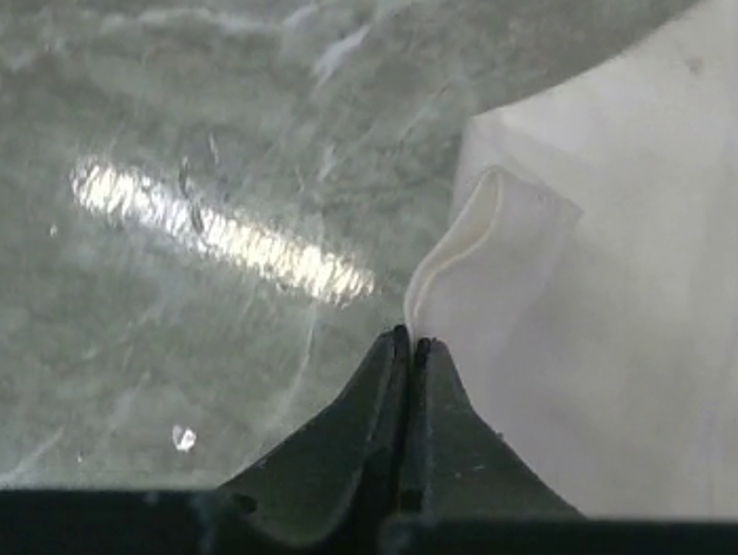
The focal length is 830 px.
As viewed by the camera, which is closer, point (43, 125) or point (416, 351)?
point (416, 351)

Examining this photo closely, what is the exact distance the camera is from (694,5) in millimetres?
242

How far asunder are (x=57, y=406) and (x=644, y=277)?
0.557 feet

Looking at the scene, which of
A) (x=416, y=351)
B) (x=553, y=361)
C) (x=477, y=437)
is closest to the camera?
(x=477, y=437)

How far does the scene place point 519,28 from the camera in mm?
243

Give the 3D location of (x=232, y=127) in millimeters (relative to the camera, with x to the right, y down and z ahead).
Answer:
(-39, -44, 244)

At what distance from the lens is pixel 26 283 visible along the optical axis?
9.58 inches

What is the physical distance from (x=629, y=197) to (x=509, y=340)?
53 mm

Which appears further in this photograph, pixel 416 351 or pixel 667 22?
pixel 667 22

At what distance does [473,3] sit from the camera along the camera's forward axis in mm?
244

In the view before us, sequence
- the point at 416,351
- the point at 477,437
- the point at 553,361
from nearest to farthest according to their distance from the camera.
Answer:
the point at 477,437 → the point at 416,351 → the point at 553,361

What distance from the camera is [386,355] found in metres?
0.13

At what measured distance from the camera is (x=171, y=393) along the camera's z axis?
9.48 inches

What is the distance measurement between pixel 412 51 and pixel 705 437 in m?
0.14

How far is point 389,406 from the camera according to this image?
4.28 inches

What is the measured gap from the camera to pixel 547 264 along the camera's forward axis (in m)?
0.22

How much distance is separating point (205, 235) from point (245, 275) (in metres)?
0.02

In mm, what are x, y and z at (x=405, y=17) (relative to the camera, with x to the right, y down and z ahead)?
(11, -77, 244)

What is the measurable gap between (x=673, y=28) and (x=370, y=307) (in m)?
0.12

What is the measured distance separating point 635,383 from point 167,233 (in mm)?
141

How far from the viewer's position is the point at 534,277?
0.721ft

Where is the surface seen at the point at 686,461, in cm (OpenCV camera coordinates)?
(9.2, 5.3, 23.2)

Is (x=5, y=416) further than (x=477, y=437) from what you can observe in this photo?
Yes
